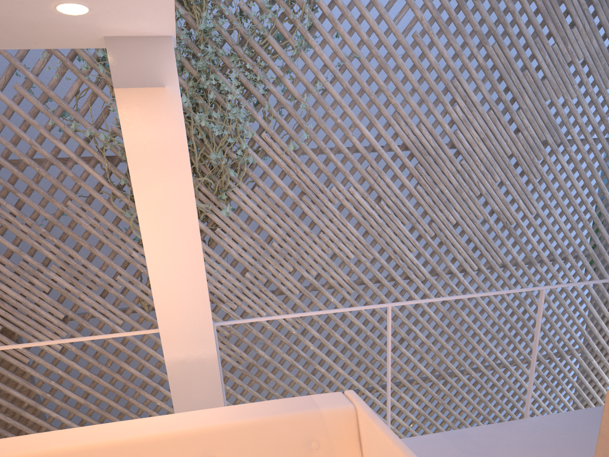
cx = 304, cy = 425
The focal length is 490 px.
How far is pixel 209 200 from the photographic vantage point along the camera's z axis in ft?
9.04

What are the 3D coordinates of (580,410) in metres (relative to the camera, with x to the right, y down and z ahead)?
(1.07, -0.06, 1.90)

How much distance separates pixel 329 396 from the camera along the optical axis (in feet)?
4.08

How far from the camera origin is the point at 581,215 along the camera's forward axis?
11.6 ft

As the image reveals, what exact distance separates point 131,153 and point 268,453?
2.61ft

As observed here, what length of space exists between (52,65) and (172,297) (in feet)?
10.8

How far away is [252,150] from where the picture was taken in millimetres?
2721

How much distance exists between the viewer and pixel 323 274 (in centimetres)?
307

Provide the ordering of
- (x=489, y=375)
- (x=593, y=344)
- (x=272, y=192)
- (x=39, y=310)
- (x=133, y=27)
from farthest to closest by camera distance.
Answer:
(x=593, y=344)
(x=489, y=375)
(x=272, y=192)
(x=39, y=310)
(x=133, y=27)

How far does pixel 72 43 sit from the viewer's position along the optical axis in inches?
44.0

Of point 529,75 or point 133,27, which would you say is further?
point 529,75

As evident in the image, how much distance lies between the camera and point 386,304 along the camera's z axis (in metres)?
1.58

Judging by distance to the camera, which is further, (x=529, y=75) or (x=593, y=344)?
(x=593, y=344)

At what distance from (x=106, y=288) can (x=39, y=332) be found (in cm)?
43

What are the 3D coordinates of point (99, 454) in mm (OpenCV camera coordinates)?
(-447, 64, 1068)

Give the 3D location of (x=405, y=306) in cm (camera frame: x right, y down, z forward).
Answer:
(69, -81, 335)

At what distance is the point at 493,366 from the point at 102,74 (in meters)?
3.08

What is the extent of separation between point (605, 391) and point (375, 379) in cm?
203

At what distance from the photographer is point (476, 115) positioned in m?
3.02

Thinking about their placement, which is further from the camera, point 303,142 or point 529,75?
point 529,75

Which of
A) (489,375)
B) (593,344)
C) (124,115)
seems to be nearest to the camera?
(124,115)

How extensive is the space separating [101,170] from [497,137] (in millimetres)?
2830

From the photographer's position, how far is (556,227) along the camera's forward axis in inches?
185
